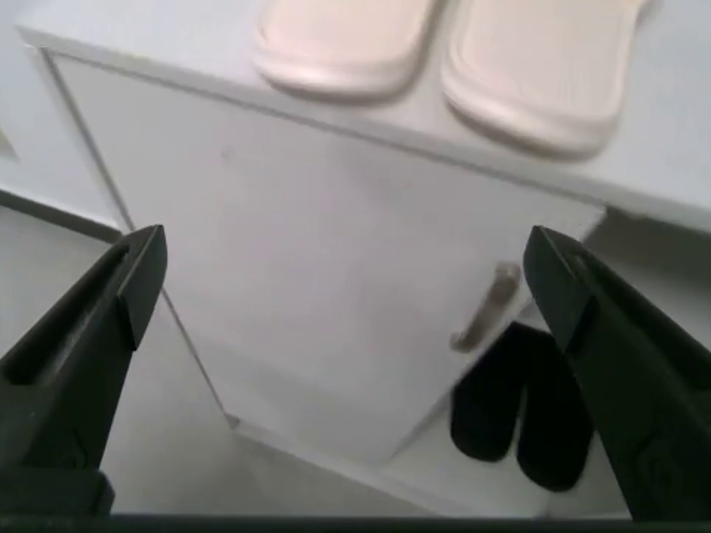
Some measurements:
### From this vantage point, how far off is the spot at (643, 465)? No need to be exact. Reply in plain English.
Looks like 84mm.

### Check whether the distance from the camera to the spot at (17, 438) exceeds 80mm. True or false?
false

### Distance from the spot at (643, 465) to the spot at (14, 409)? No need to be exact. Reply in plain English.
99mm or so.

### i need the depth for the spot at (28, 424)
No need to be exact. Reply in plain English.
The depth is 63mm.

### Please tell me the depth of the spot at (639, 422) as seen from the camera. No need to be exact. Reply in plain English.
Approximately 85mm.

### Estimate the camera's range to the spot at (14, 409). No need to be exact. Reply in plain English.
Around 64mm.

